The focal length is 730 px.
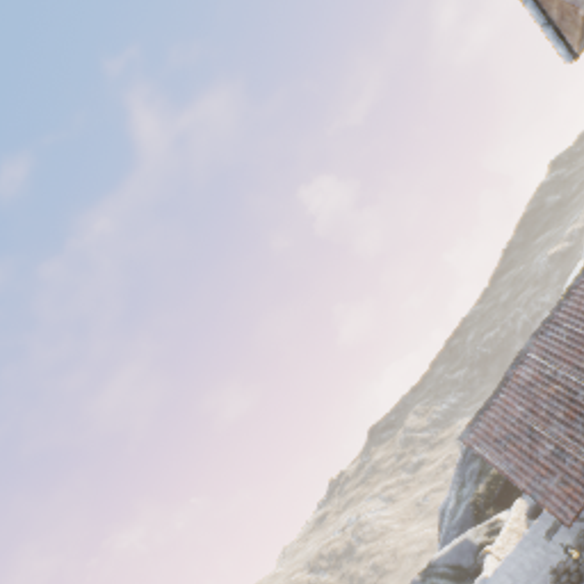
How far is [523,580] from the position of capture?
71.2 ft

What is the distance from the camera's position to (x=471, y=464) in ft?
126

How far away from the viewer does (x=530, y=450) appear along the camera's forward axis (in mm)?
17333

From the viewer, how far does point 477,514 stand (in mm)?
36045

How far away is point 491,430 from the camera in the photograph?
1868 cm

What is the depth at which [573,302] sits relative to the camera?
61.9 ft
